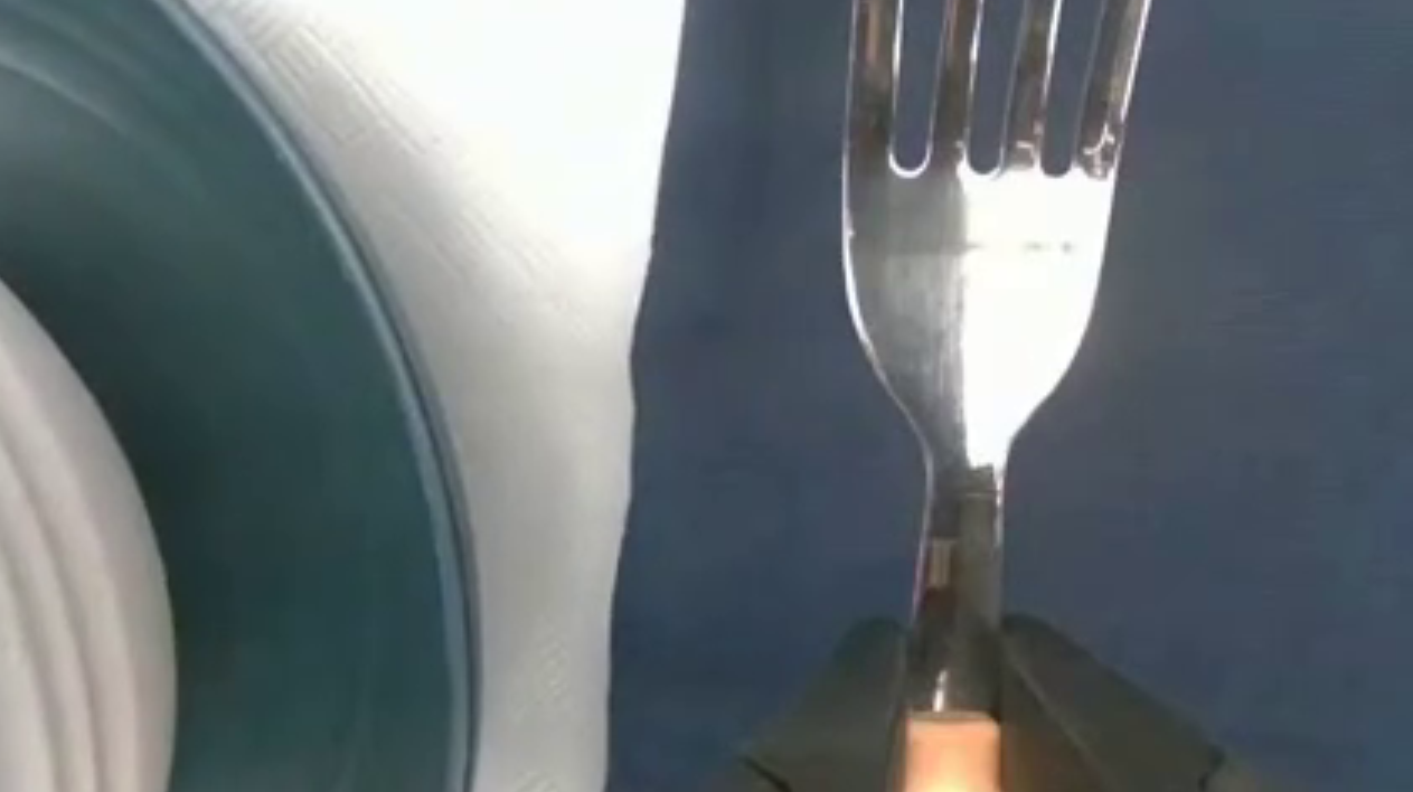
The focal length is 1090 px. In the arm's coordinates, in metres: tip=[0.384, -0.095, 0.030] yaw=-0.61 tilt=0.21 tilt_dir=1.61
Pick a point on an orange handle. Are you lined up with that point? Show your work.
Orange handle: pixel (941, 783)
Where the gripper would land: (952, 559)
Gap right in the image ~ 0.000 m
Gap up in the image ~ -0.005 m
Image right, in the arm's axes = (cos(yaw), sin(yaw)) = (cos(-0.61), sin(-0.61)) = (0.820, -0.573)
Image up, in the arm's axes = (-sin(yaw), cos(yaw)) = (0.573, 0.820)
Move = gap right * image right + gap up * image up = 0.000 * (0.820, -0.573) + (-0.005) * (0.573, 0.820) = (-0.003, -0.004) m
Target = tip + move = (0.384, -0.095) + (-0.003, -0.004) = (0.381, -0.099) m
Distance to move = sqrt((-0.003)**2 + (-0.004)**2) = 0.005 m
Lined up (within 0.02 m)? 0.005 < 0.02, so yes
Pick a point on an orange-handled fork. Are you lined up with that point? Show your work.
Orange-handled fork: pixel (998, 162)
Where the gripper would land: (952, 559)
Gap right in the image ~ 0.004 m
Gap up in the image ~ 0.048 m
Image right, in the arm's axes = (cos(yaw), sin(yaw)) = (cos(-0.61), sin(-0.61)) = (0.820, -0.573)
Image up, in the arm's axes = (-sin(yaw), cos(yaw)) = (0.573, 0.820)
Move = gap right * image right + gap up * image up = 0.004 * (0.820, -0.573) + 0.048 * (0.573, 0.820) = (0.031, 0.037) m
Target = tip + move = (0.384, -0.095) + (0.031, 0.037) = (0.415, -0.058) m
Distance to move = sqrt(0.031**2 + 0.037**2) = 0.048 m
Lined up (within 0.02 m)? 0.048 >= 0.02, so no
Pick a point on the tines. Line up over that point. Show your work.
Tines: pixel (1045, 15)
Where the gripper would land: (952, 559)
Gap right in the image ~ 0.008 m
Gap up in the image ~ 0.063 m
Image right, in the arm's axes = (cos(yaw), sin(yaw)) = (cos(-0.61), sin(-0.61)) = (0.820, -0.573)
Image up, in the arm's axes = (-sin(yaw), cos(yaw)) = (0.573, 0.820)
Move = gap right * image right + gap up * image up = 0.008 * (0.820, -0.573) + 0.063 * (0.573, 0.820) = (0.043, 0.047) m
Target = tip + move = (0.384, -0.095) + (0.043, 0.047) = (0.427, -0.048) m
Distance to move = sqrt(0.043**2 + 0.047**2) = 0.064 m
Lined up before moving (within 0.02 m)? 0.064 >= 0.02, so no
